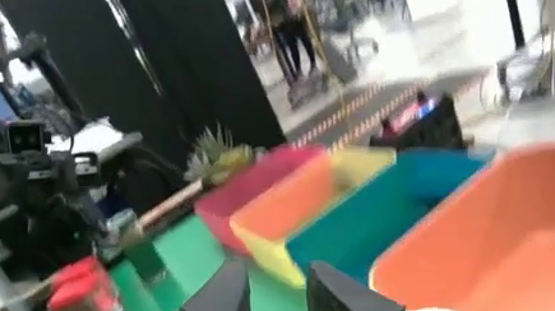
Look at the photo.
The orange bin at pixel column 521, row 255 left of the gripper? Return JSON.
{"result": false}
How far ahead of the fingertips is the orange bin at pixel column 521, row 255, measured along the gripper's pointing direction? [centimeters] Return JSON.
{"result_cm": 21}
